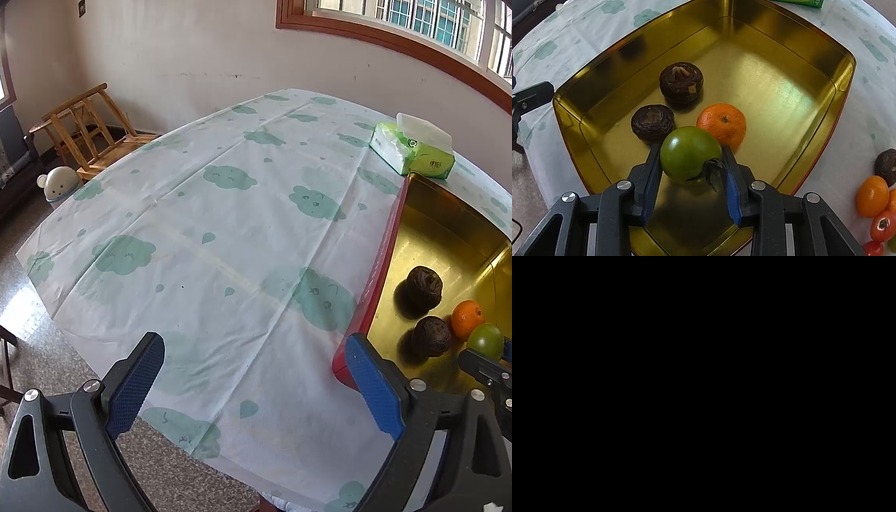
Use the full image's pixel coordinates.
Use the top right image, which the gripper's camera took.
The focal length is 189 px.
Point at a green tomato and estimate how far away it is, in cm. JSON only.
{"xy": [689, 153], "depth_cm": 9.7}
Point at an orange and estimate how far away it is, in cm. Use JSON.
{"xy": [721, 121], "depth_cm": 13.1}
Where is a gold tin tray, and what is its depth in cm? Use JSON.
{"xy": [781, 40], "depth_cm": 20.1}
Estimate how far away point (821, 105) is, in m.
0.160
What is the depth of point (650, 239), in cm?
11.4
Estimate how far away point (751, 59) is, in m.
0.197
